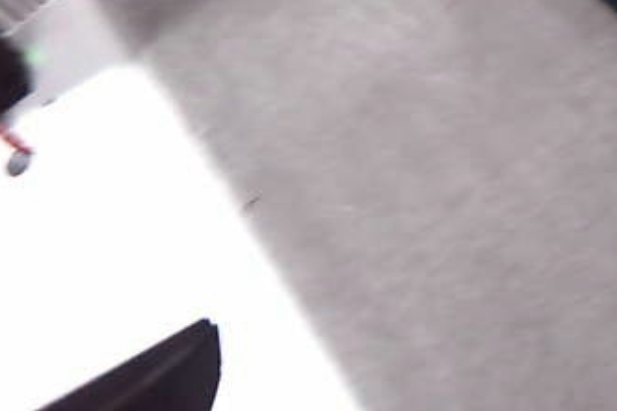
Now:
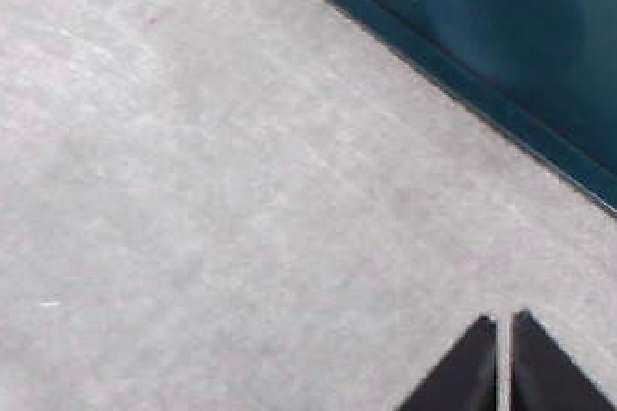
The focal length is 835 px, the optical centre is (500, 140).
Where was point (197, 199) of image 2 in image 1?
[474, 143]
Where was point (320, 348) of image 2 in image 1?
[562, 274]
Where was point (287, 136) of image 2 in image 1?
[553, 103]
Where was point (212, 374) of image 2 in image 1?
[471, 280]
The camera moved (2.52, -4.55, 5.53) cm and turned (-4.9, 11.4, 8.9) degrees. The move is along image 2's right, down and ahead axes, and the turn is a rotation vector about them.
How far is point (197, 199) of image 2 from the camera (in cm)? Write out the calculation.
Same point in image 1: (474, 143)
Lens distortion: small
Without the rotation = (474, 143) rotated by (4.9, -11.4, -8.9) degrees = (300, 88)
Parallax in y = 88 - 199 = -111 px
Pixels from centre = 88 - 140 = -52 px
Depth = (focal length * move down - pixels from centre * move ahead) / parallax = (835 * (-4.55) - (-52) * 5.53) / (-111) = (-3799.25 - (-287.56)) / (-111) = -3511.69 / (-111) = 31.6 cm
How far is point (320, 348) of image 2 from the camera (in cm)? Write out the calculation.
Same point in image 1: (562, 274)
Lens distortion: small
Without the rotation = (562, 274) rotated by (4.9, -11.4, -8.9) degrees = (410, 204)
Parallax in y = 204 - 348 = -144 px
Pixels from centre = 204 - 140 = 64 px
Depth = (focal length * move down - pixels from centre * move ahead) / parallax = (835 * (-4.55) - 64 * 5.53) / (-144) = (-3799.25 - 353.92) / (-144) = -4153.17 / (-144) = 28.8 cm
